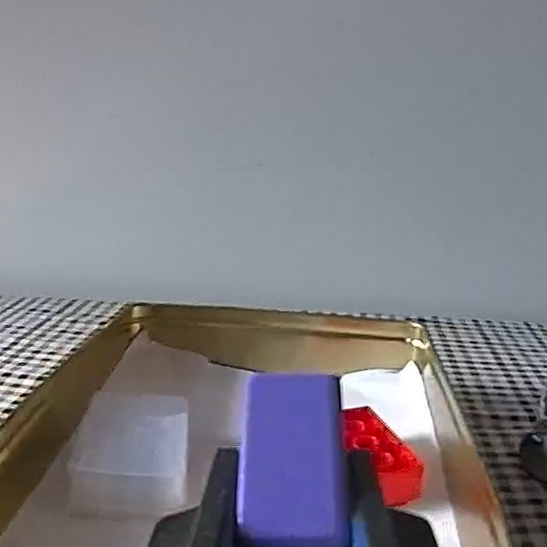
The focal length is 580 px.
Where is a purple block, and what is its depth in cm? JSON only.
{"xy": [293, 478], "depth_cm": 9.8}
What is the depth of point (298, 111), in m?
0.50
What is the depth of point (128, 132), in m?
0.51
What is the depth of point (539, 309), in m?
0.55
